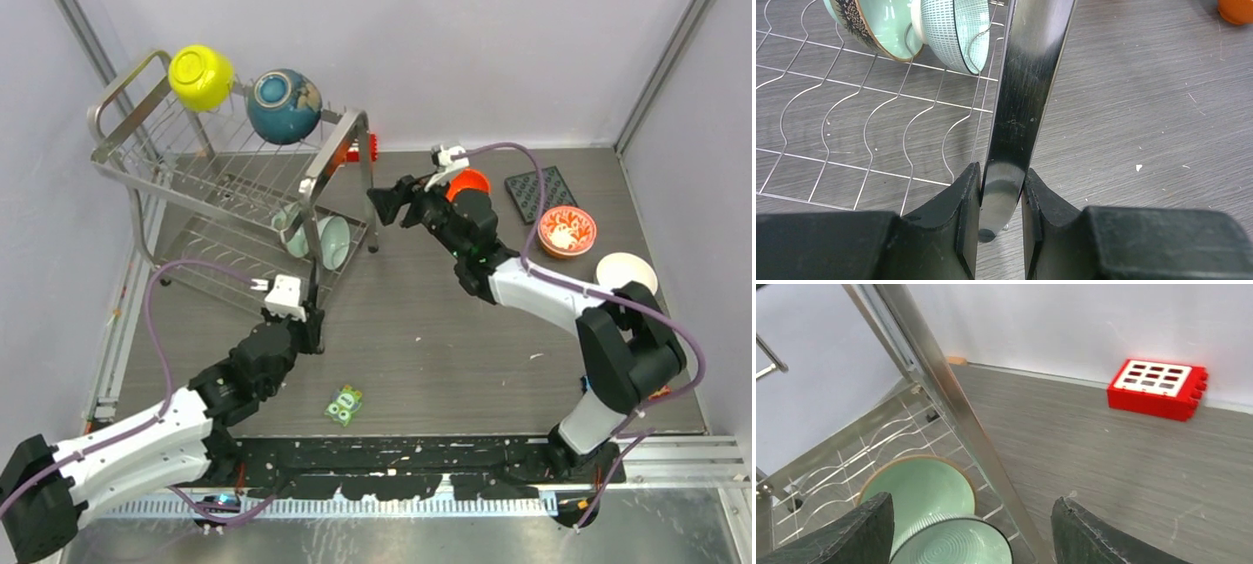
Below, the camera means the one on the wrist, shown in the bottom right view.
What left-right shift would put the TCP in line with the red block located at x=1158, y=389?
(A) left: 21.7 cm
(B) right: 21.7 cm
(B) right: 21.7 cm
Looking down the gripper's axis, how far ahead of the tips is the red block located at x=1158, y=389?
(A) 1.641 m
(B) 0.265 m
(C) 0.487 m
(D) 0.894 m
(B) 0.265 m
